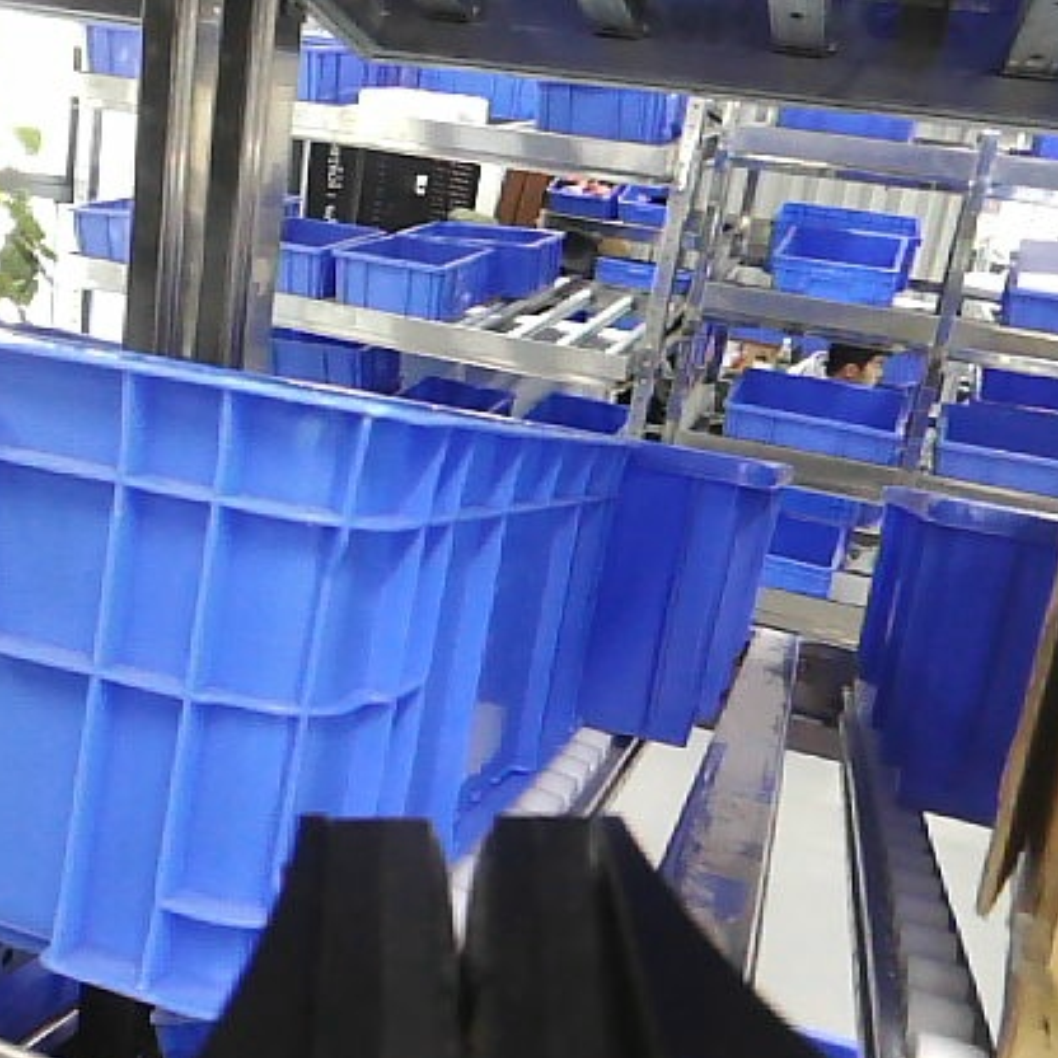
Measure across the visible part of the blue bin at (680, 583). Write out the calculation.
Actual span: about 16.6 cm
Edges: (644, 737), (711, 455)
Apparent span = sqrt((711 - 644)^2 + (737 - 455)^2) = 290 px
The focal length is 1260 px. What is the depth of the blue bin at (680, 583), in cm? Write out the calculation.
Depth = focal length * actual span / apparent span = 1260 * 16.6 / 290 = 72.1 cm
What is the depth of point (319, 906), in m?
0.101
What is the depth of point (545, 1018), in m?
0.088
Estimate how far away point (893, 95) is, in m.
0.987
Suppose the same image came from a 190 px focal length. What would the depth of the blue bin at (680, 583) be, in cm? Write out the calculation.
Depth = focal length * actual span / apparent span = 190 * 16.6 / 290 = 10.9 cm
